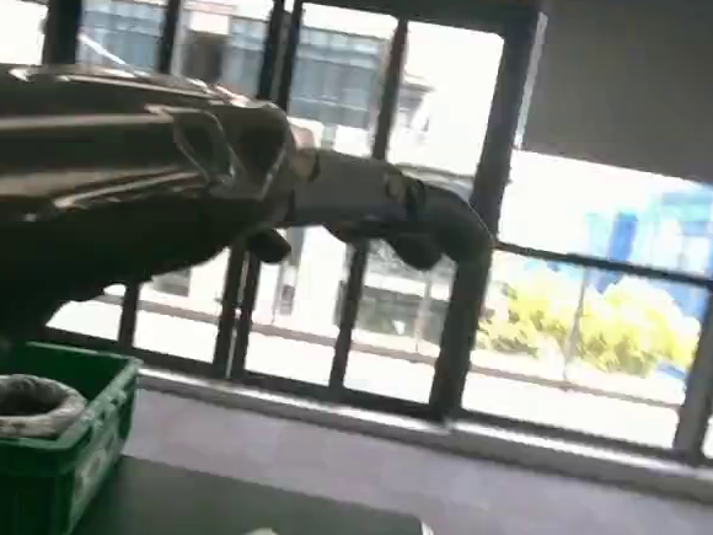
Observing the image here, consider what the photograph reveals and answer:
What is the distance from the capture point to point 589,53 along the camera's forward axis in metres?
1.510

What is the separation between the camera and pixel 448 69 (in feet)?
6.036

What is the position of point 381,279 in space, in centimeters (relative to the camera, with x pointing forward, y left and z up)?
(200.9, -9.1, -4.7)

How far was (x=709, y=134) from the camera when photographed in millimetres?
1510

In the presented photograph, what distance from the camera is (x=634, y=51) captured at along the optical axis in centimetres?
149.7

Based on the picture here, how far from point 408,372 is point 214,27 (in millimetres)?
1432

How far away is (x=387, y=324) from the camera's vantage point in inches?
79.40

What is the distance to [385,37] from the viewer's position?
182.2 cm

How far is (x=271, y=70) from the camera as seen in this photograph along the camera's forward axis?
5.944 ft

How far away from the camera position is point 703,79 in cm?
149.0

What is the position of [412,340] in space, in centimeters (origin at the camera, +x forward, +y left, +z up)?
(201.5, -20.8, -27.5)

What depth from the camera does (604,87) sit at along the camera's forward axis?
1.520 m

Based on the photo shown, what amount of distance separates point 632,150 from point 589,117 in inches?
6.11

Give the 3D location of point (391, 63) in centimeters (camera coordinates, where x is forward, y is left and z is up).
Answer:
(183.2, -11.9, 71.0)

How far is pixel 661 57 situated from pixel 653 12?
123 mm
